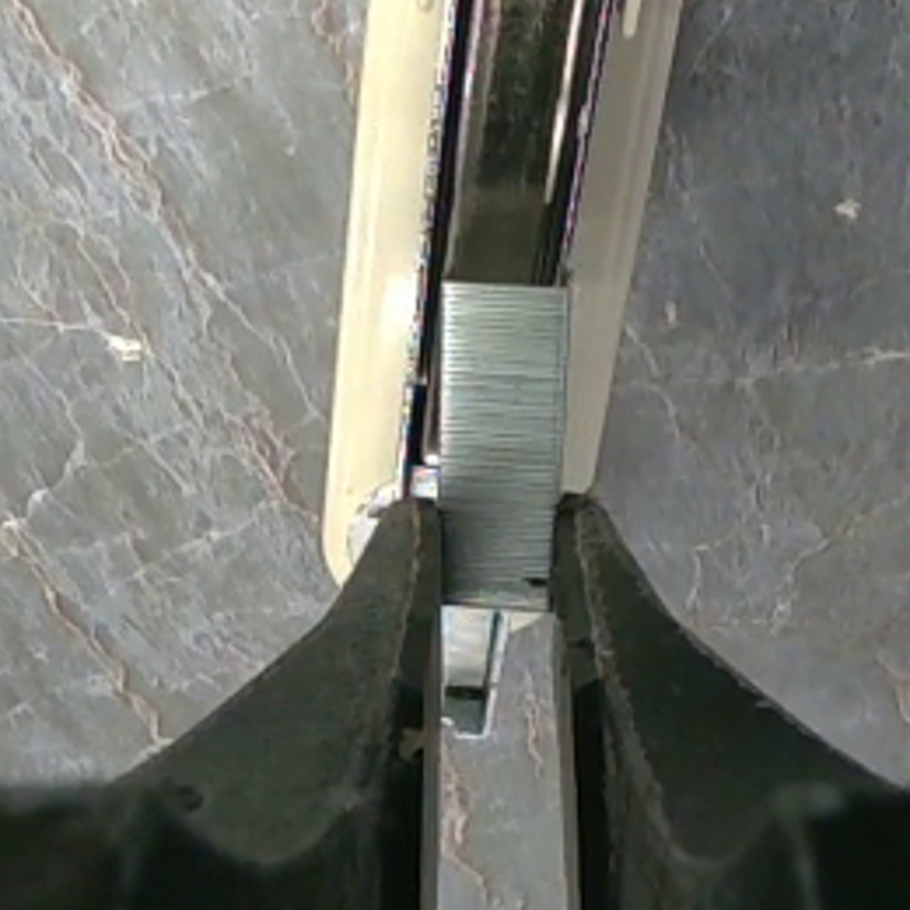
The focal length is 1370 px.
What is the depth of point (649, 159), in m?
0.158
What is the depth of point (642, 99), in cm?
15.0
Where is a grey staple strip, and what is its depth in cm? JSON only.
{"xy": [505, 337], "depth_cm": 13.2}
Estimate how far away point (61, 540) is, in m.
0.207
